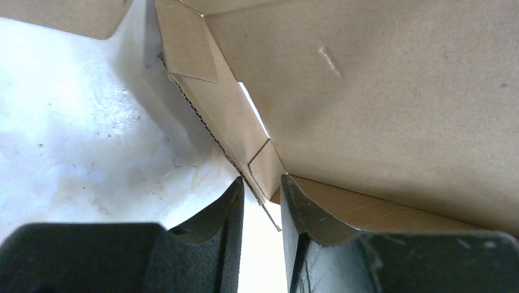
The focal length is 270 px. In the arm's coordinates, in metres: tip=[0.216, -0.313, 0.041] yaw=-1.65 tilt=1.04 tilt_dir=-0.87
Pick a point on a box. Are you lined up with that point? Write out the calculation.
Box: pixel (379, 79)
Going straight down, the gripper lands at: (226, 170)
Error right in the image: about 0.013 m
Error up in the image: about 0.055 m
Image right, in the arm's axes = (cos(yaw), sin(yaw)) = (cos(-1.65), sin(-1.65)) = (-0.079, -0.997)
Image up, in the arm's axes = (-sin(yaw), cos(yaw)) = (0.997, -0.079)
Move = error right * image right + error up * image up = 0.013 * (-0.079, -0.997) + 0.055 * (0.997, -0.079) = (0.054, -0.017) m
Goal = tip + move = (0.216, -0.313) + (0.054, -0.017) = (0.270, -0.330) m
Distance to move = sqrt(0.054^2 + (-0.017)^2) = 0.057 m
Lined up (within 0.02 m)? 0.057 >= 0.02, so no
